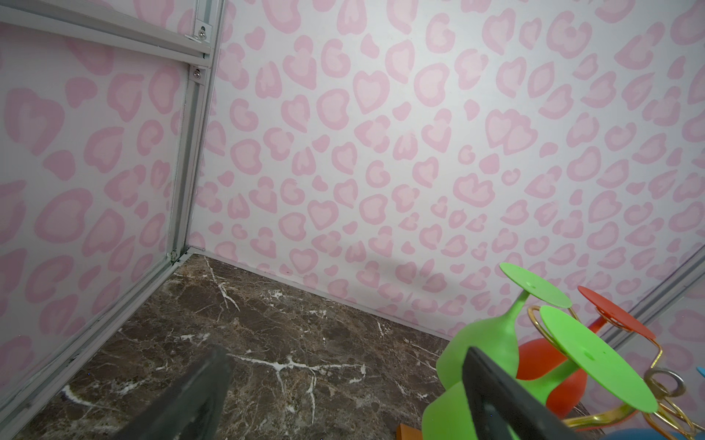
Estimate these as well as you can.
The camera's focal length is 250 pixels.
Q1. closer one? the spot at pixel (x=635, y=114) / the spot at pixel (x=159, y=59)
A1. the spot at pixel (x=159, y=59)

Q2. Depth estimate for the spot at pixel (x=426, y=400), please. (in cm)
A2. 50.1 cm

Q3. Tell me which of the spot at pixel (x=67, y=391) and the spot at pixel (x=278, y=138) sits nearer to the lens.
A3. the spot at pixel (x=67, y=391)

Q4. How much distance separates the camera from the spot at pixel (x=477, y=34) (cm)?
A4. 45.3 cm

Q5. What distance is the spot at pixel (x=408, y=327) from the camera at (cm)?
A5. 65.9 cm

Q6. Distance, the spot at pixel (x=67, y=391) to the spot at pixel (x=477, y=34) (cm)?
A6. 80.4 cm

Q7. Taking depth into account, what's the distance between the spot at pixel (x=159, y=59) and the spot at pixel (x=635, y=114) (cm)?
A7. 88.5 cm

